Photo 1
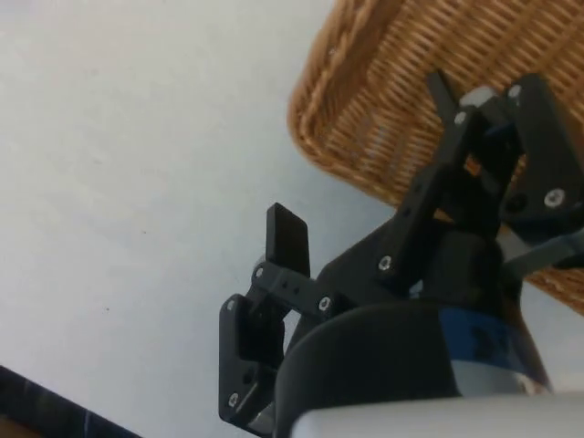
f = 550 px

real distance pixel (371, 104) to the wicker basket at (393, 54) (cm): 3.3
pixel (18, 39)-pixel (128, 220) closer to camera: pixel (18, 39)
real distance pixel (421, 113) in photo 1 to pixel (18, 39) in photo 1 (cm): 26.2
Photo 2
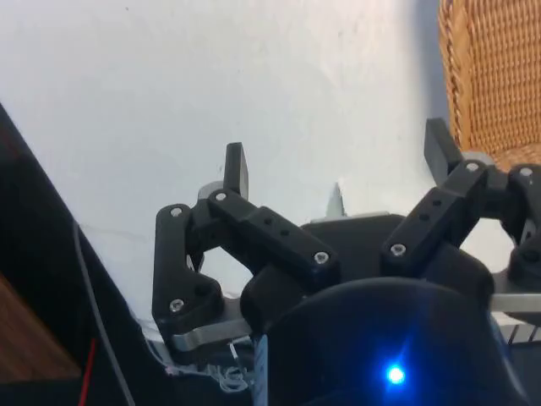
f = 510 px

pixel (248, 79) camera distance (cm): 57.0
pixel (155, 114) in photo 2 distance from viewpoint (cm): 60.0
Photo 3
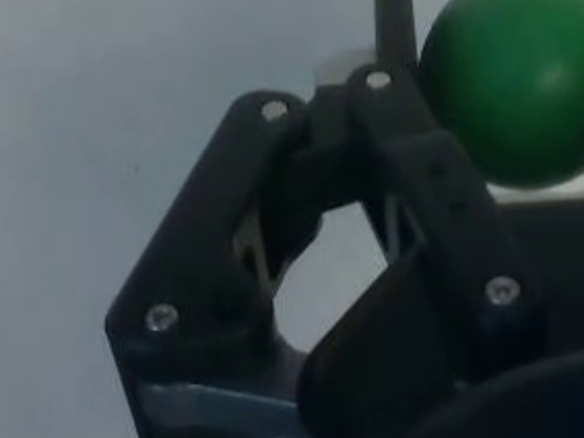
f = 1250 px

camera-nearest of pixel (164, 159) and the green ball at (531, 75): green ball at (531, 75)
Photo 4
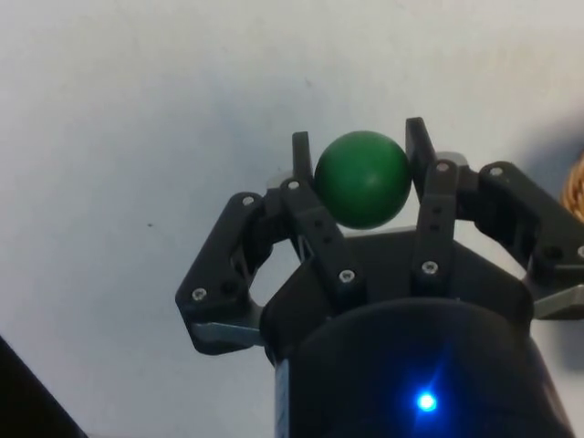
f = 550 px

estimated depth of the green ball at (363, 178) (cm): 20.1
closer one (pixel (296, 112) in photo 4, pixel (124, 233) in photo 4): pixel (296, 112) in photo 4
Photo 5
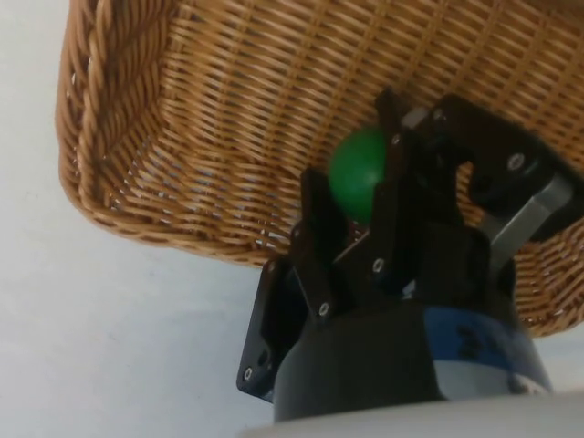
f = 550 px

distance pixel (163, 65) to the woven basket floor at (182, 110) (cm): 2.6
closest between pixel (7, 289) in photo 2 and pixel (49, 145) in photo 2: pixel (49, 145) in photo 2
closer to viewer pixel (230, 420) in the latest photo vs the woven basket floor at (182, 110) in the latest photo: woven basket floor at (182, 110) in the latest photo
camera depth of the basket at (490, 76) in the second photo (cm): 56.2
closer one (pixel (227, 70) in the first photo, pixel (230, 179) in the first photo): pixel (227, 70) in the first photo
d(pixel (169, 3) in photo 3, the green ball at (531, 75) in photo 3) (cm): 18.0
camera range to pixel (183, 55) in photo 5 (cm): 26.0
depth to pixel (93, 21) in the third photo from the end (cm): 36.3
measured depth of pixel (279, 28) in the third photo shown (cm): 36.2
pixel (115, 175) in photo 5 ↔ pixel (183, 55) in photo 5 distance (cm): 6.5
